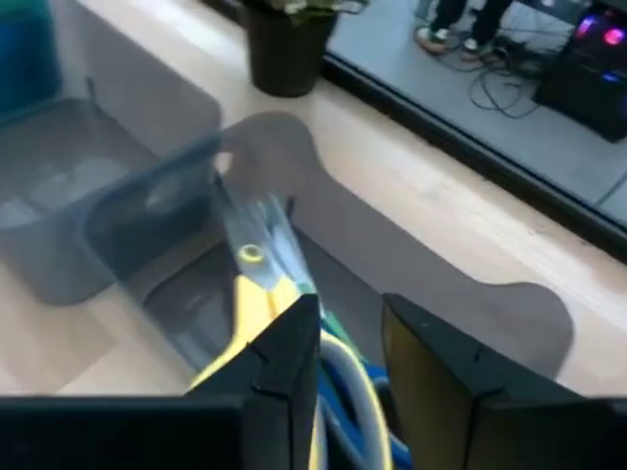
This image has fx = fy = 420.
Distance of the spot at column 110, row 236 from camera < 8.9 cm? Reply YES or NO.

NO

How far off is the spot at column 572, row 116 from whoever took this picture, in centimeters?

about 166.4 cm

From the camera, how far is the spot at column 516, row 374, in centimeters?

about 6.4 cm

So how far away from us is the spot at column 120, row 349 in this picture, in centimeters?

about 23.4 cm

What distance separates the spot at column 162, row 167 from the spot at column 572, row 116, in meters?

about 1.867 m

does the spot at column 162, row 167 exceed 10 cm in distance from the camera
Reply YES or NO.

YES

